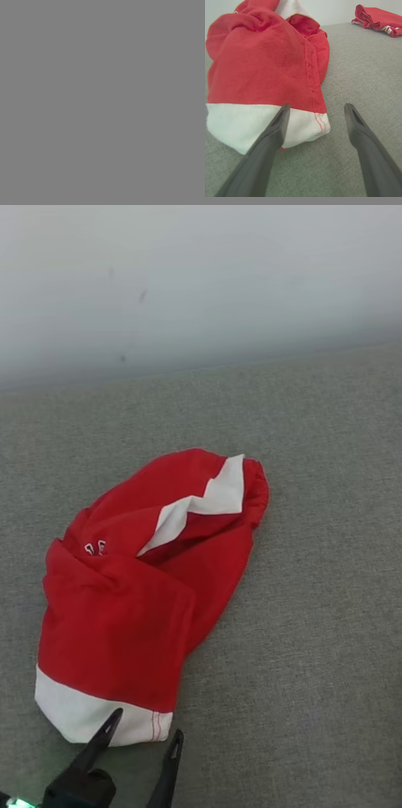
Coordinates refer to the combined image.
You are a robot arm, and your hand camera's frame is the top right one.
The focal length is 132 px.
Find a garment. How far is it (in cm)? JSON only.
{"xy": [263, 68], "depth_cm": 11.0}
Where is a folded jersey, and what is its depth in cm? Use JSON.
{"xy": [386, 23], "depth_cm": 35.4}
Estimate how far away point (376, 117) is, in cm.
16.5
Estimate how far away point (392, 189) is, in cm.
5.4
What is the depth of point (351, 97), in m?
0.181
